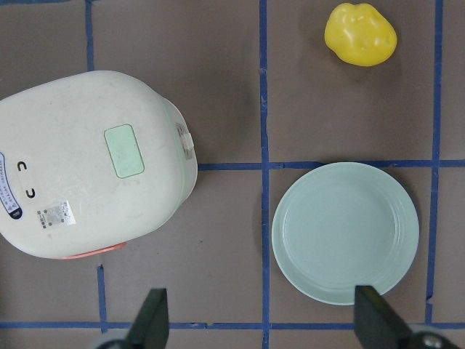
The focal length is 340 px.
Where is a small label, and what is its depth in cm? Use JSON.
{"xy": [57, 216], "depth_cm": 30.7}
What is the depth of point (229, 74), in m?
0.47
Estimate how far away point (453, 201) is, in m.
0.48
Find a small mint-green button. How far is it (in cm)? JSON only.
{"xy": [120, 137], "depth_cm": 30.0}
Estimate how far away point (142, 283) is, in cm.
50.9
